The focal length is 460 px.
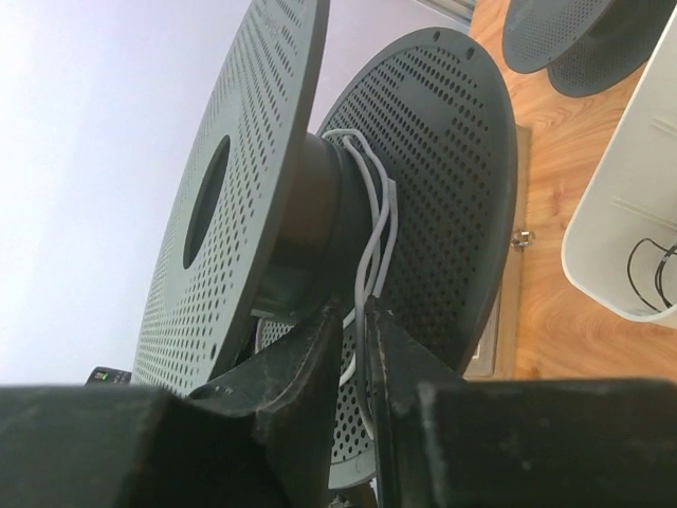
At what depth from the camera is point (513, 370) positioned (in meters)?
0.429

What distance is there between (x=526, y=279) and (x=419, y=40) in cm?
33.7

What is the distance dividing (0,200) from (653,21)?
79.1cm

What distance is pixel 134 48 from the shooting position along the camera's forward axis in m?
0.685

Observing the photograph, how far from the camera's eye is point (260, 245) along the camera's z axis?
0.360 ft

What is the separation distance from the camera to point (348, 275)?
159mm

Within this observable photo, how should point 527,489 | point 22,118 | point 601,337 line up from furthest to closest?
point 22,118 > point 601,337 > point 527,489

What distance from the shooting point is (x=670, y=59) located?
0.261 metres

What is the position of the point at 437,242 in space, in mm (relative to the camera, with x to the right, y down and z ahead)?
(29, -3, 130)

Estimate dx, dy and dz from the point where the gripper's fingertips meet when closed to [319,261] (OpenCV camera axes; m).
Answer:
(-0.012, -0.014, 0.013)

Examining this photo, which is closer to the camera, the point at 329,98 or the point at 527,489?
the point at 527,489

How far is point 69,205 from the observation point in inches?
26.24

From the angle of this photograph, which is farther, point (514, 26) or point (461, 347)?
point (514, 26)

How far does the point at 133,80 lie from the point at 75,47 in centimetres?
8.5

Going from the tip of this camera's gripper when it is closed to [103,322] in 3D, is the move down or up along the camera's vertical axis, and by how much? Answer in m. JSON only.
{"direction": "down", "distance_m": 0.081}

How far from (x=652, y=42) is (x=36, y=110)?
0.744 metres

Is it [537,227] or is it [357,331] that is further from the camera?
[537,227]

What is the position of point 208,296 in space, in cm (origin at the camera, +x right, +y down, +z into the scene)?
(-3.8, 1.3, 13.8)

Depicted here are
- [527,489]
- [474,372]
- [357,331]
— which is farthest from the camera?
[474,372]

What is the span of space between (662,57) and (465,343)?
264mm

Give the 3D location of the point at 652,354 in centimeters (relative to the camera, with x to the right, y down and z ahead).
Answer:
(21.7, 6.9, 29.6)

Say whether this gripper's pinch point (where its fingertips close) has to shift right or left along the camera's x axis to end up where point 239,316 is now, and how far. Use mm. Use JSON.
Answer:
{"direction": "left", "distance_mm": 30}

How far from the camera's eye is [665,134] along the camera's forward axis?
0.277 meters

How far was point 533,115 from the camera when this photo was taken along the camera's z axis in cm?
51.1

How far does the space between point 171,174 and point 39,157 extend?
0.171m

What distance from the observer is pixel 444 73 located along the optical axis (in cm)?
14.8

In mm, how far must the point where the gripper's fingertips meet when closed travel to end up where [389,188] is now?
42
